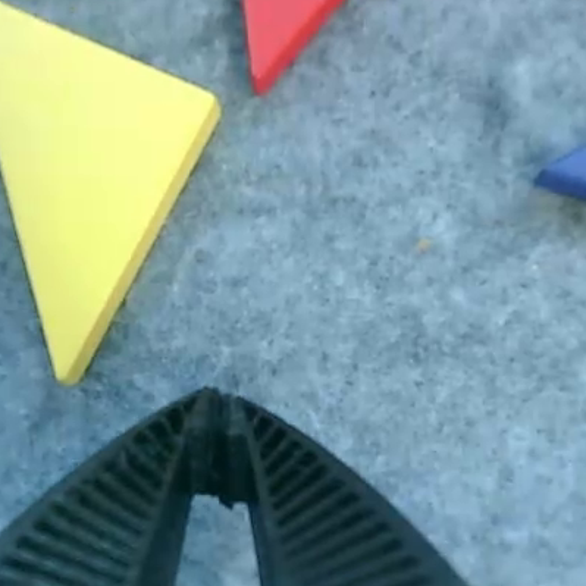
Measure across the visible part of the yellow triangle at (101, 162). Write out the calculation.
Real size ≈ 4.6 cm
Opposite edges: (6, 187), (211, 134)
Apparent size = √((211 − 6)² + (187 − 134)²) = 212 px
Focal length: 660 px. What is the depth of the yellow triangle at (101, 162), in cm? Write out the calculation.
Distance from the camera = focal length × real size ÷ apparent size = 660 × 4.6 ÷ 212 = 14.3 cm
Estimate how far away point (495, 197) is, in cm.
14.4
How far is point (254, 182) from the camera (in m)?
0.149
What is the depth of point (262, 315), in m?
0.143
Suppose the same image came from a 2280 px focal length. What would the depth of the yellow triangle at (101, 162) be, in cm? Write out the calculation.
Distance from the camera = focal length × real size ÷ apparent size = 2280 × 4.6 ÷ 212 = 49.5 cm
